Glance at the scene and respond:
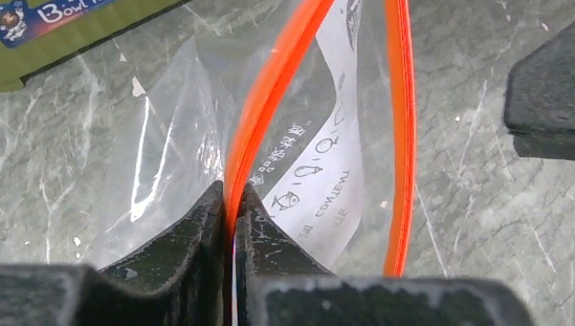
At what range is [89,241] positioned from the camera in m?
0.338

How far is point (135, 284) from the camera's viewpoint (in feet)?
0.228

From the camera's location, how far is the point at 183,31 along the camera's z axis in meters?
0.404

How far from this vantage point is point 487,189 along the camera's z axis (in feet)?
1.191

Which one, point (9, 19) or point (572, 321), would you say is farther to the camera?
point (572, 321)

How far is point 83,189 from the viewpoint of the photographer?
0.351 m

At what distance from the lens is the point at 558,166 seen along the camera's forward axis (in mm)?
369

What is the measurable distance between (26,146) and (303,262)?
0.356 meters

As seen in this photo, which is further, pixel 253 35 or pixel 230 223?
pixel 253 35

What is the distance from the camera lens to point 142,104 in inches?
14.89

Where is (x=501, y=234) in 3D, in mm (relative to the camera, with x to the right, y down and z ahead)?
(157, 52, 351)

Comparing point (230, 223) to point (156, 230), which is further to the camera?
point (156, 230)

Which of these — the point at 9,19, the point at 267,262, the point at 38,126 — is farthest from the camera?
the point at 38,126

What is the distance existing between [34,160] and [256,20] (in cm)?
22.9

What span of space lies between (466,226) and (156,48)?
0.297m

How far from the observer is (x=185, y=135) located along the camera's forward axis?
1.211 ft

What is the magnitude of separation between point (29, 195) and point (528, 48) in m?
0.440

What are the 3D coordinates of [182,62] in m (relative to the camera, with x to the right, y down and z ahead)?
(-0.093, -0.089, 0.389)

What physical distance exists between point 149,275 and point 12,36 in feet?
1.031

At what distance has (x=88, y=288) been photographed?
33 mm

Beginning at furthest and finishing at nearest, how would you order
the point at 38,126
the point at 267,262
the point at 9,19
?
the point at 38,126 → the point at 9,19 → the point at 267,262

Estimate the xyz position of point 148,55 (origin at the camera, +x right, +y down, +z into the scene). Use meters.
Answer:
(-0.126, -0.097, 0.394)
